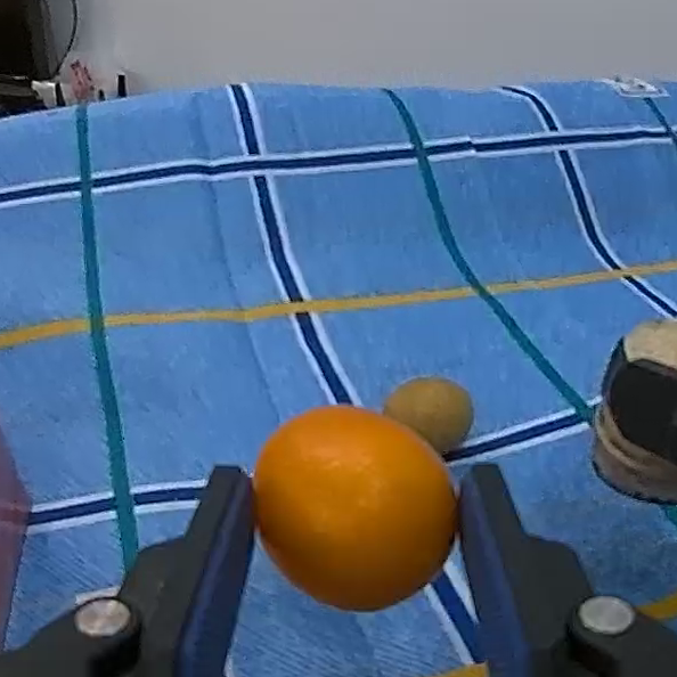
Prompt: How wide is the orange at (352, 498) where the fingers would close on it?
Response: 3.8cm

